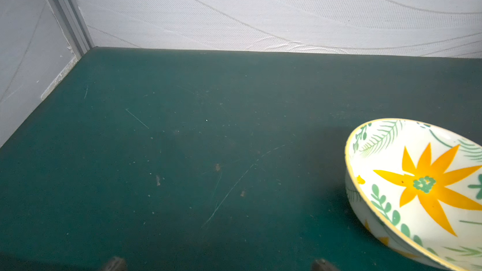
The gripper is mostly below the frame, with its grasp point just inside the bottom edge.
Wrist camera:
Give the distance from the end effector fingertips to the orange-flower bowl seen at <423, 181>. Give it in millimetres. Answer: 205 millimetres
